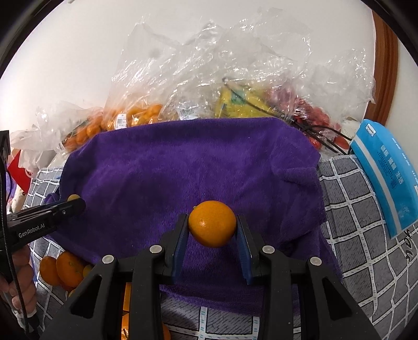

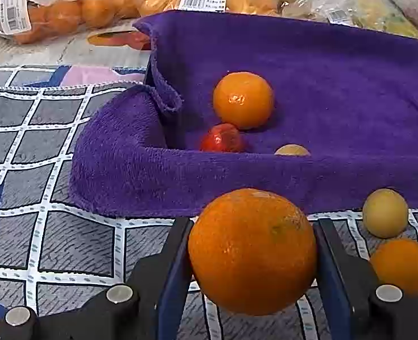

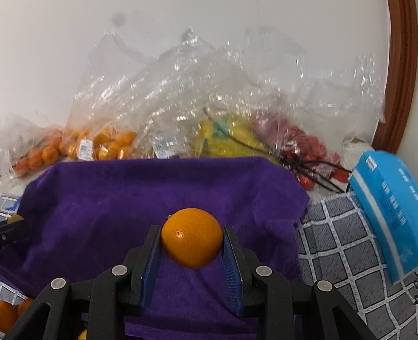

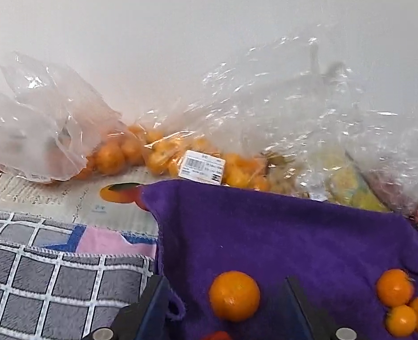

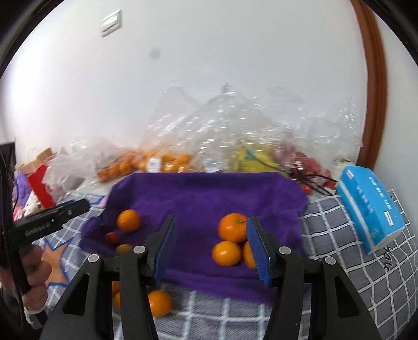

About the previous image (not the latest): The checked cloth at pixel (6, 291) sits 171 millimetres from the camera.
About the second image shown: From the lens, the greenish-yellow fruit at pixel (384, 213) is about 165 millimetres away.
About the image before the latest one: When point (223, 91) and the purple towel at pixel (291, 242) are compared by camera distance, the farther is point (223, 91).
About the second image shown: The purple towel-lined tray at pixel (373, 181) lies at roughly 175 millimetres from the camera.
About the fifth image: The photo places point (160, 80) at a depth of 366 millimetres.
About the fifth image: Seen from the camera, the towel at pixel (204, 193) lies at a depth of 314 millimetres.
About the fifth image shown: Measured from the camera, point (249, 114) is 300 millimetres away.
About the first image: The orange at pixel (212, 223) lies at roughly 101 millimetres from the camera.
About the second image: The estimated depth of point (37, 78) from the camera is 265 millimetres.
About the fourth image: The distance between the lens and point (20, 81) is 198 millimetres.
